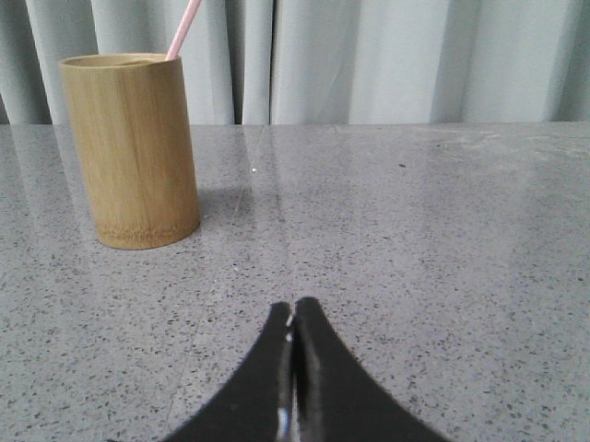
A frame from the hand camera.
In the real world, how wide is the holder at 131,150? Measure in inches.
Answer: roughly 3.0 inches
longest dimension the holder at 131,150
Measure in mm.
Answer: I make the holder at 131,150 about 148 millimetres.
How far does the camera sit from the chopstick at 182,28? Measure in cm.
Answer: Roughly 31.1 centimetres from the viewpoint.
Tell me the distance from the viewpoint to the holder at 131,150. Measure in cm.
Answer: Roughly 30.0 centimetres.
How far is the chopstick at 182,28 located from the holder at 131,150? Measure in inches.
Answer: Estimated: 3.6 inches.
